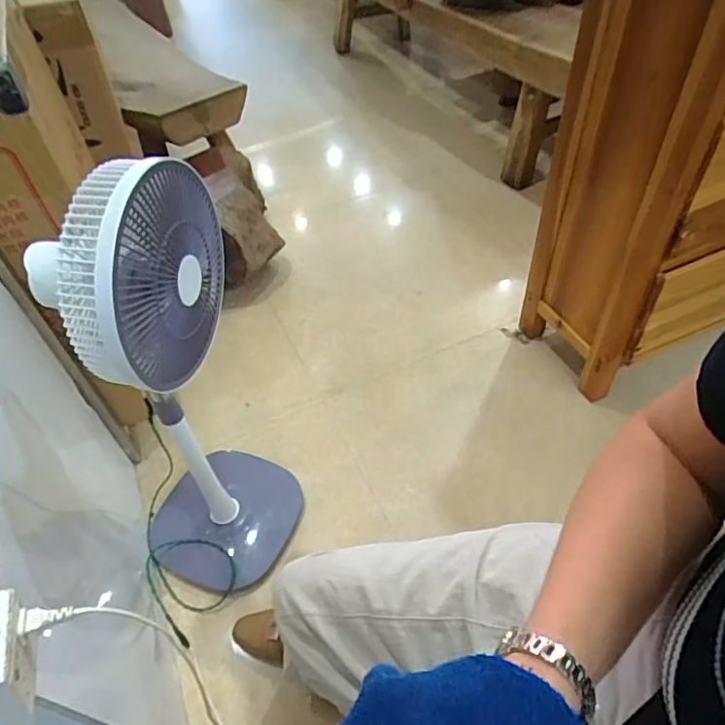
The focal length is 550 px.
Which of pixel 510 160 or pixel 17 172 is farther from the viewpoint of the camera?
pixel 510 160

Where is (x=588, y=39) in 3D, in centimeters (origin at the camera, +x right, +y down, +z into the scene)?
(44.1, -63.1, 107.6)

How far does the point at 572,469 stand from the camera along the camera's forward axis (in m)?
1.179

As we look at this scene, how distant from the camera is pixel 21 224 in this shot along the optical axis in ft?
2.789

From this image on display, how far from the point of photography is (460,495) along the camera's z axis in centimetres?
119.6

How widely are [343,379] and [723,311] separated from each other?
2.988 feet

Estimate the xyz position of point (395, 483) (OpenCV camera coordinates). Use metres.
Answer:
(0.073, 0.273, 1.241)

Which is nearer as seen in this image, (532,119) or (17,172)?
(17,172)

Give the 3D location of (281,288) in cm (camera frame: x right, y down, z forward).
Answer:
(-24.8, -22.7, 168.4)

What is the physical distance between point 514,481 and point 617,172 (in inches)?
27.80

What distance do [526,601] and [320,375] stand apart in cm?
105.3

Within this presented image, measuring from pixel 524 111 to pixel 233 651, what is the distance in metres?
1.972

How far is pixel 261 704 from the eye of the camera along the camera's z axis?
38.17 inches

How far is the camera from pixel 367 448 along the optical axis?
131.3 centimetres

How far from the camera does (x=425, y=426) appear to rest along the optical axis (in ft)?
4.385

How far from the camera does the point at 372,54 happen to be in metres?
2.189

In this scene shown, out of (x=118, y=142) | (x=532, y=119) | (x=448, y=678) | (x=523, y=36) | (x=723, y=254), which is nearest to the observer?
(x=448, y=678)

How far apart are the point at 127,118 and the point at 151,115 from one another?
10.0 centimetres

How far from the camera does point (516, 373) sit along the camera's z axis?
4.740ft

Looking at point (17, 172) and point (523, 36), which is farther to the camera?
point (523, 36)

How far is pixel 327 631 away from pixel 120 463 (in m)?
0.823

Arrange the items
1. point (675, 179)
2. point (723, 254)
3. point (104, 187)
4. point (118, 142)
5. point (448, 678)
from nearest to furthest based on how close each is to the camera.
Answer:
point (448, 678), point (104, 187), point (675, 179), point (723, 254), point (118, 142)

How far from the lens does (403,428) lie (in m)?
1.341
